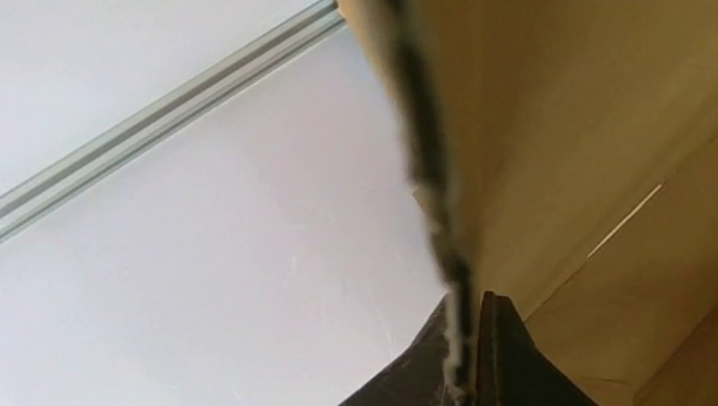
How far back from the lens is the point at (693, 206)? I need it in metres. about 0.249 metres
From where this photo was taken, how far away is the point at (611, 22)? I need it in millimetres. about 146 millimetres
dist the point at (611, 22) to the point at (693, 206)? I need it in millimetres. about 134 millimetres
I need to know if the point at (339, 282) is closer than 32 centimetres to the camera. nope
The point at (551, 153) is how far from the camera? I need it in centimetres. about 15.5 centimetres
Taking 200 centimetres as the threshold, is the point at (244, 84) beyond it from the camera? nope
